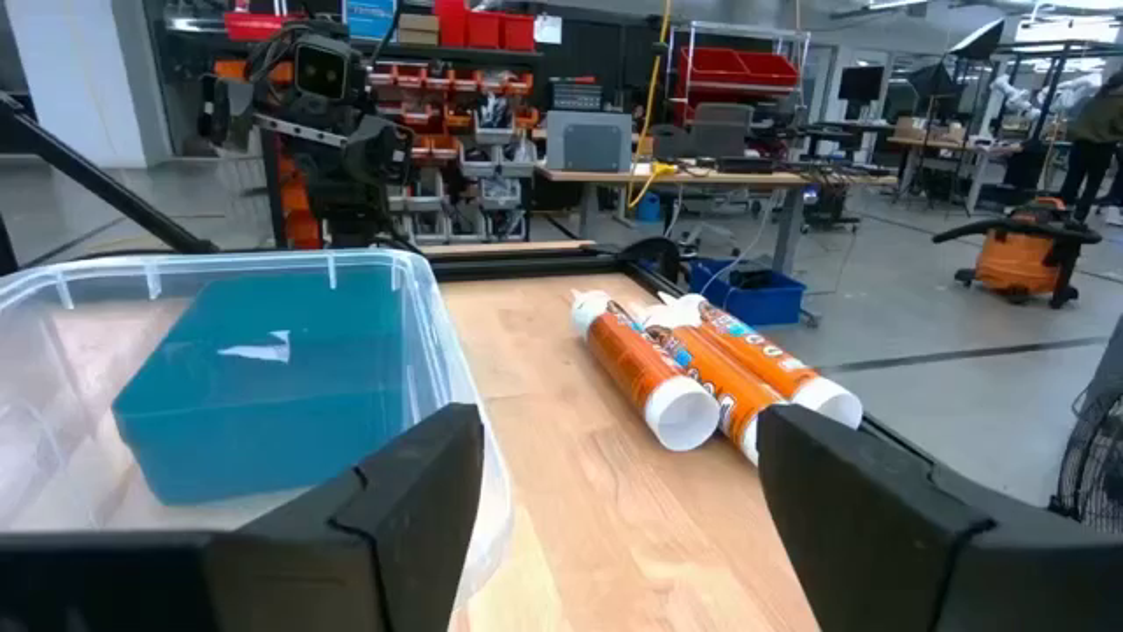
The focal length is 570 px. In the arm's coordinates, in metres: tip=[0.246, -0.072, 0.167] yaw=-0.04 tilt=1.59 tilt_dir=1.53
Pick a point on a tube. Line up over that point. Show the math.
Tube: at (676, 406)
Where the gripper would land: below the image
Error right in the image: about 0.075 m
Error up in the image: about 0.260 m
Image right, in the arm's axes = (cos(yaw), sin(yaw)) = (cos(-0.04), sin(-0.04)) = (0.999, -0.040)
Image up, in the arm's axes = (-sin(yaw), cos(yaw)) = (0.040, 0.999)
Move = error right * image right + error up * image up = 0.075 * (0.999, -0.040) + 0.260 * (0.040, 0.999) = (0.085, 0.257) m
New position = tip + move = (0.246, -0.072) + (0.085, 0.257) = (0.331, 0.185) m
Length of the move = sqrt(0.085^2 + 0.257^2) = 0.271 m
Lined up already (within 0.02 m)? 0.271 >= 0.02, so no
